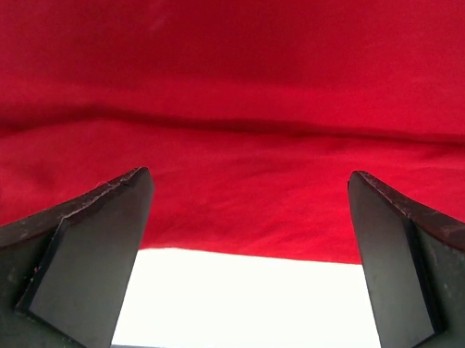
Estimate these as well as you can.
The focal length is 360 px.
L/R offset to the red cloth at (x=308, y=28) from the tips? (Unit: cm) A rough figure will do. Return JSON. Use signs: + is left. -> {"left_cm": -3}
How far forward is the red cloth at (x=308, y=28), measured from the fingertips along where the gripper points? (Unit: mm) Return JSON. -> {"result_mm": 69}
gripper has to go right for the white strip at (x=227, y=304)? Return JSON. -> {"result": false}
